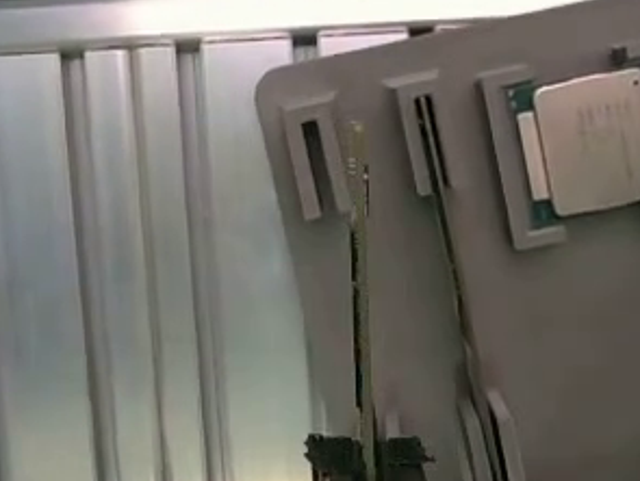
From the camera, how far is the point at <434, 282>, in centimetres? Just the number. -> 28.9
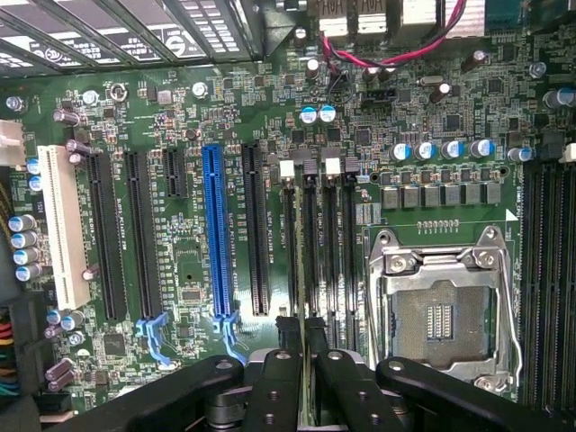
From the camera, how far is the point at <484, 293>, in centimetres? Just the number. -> 18.9
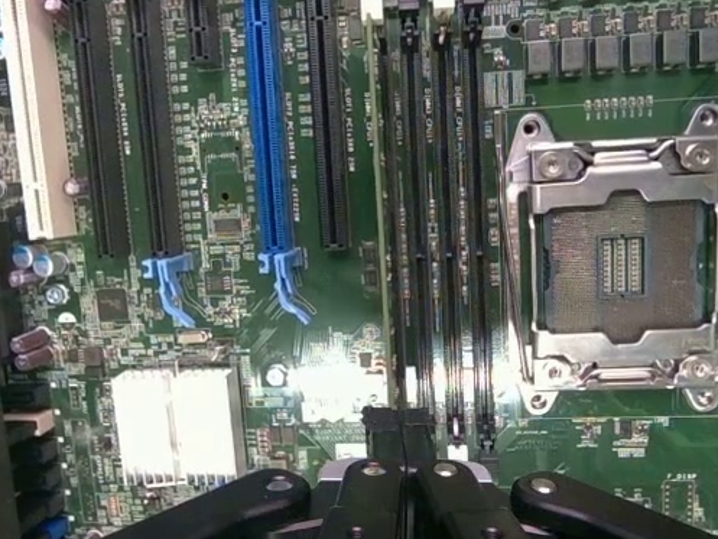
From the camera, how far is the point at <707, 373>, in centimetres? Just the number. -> 18.7
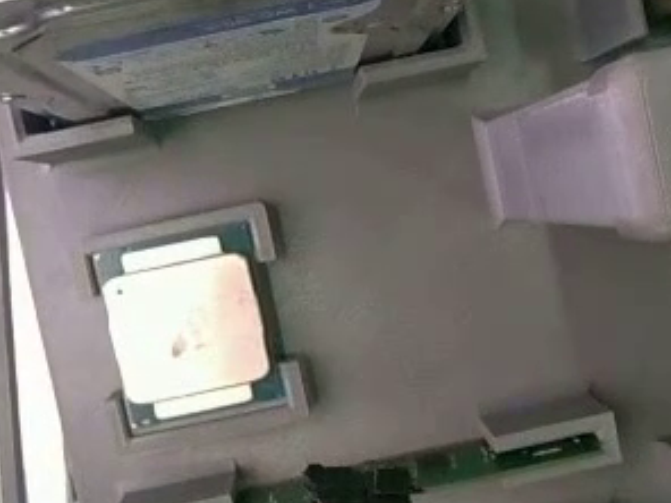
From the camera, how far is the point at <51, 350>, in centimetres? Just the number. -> 27.0
